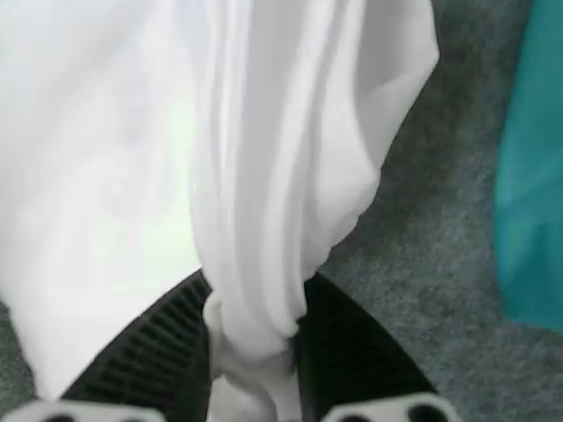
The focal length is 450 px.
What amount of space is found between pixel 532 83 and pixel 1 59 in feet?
0.60

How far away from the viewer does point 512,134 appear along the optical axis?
155 millimetres

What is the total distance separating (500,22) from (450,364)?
13.9 centimetres

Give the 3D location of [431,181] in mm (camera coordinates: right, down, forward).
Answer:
(57, -11, 171)

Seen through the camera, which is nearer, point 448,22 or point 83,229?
point 448,22

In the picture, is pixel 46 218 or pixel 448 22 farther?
pixel 46 218

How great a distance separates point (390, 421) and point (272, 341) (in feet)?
0.15

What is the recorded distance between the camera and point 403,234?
180mm

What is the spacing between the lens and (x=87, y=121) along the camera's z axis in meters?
0.17

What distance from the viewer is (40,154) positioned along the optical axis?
0.17 m

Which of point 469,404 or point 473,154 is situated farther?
point 469,404

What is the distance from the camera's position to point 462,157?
16.7cm

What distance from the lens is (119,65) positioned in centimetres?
16.0

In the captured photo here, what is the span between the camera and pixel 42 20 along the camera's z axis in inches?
6.14

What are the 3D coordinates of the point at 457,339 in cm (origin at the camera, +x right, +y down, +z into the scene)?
(7.6, 5.5, 19.5)

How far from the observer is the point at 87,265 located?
18.1 centimetres

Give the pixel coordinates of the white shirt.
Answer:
(120,175)
